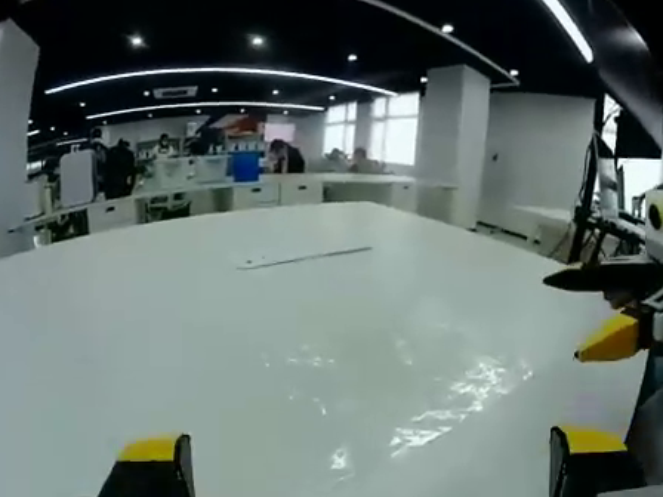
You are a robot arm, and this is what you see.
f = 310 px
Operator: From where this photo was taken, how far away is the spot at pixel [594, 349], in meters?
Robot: 0.15 m.
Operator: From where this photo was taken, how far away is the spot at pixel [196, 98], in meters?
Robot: 5.72 m.
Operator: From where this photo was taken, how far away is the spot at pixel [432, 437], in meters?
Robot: 0.21 m.
